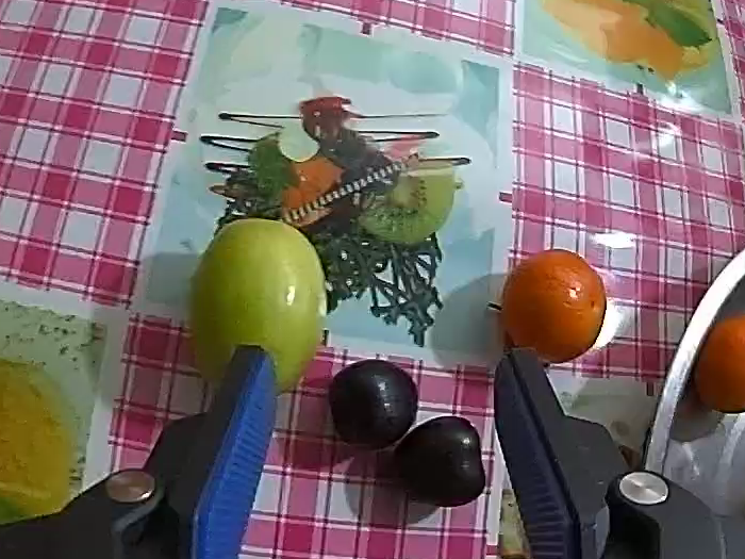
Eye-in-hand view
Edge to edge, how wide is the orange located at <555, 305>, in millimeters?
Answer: ~37 mm
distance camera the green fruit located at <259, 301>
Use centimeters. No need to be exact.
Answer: ~17 cm
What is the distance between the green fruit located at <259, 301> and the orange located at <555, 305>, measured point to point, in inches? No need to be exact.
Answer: ~3 in
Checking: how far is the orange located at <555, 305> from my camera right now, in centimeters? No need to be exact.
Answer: ~19 cm
